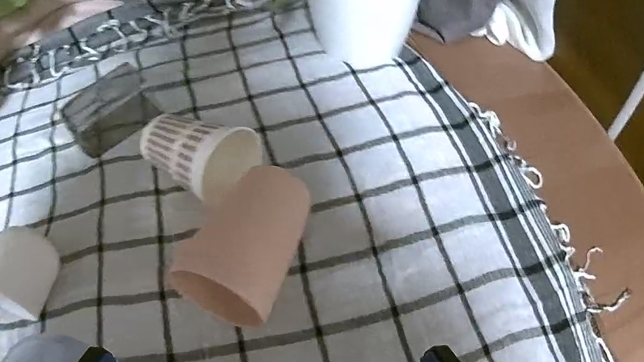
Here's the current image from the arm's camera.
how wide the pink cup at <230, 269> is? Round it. Around 6 cm across.
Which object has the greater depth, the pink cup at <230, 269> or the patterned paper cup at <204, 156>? It's the patterned paper cup.
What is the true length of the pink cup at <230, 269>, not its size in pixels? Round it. Roughly 12 cm.
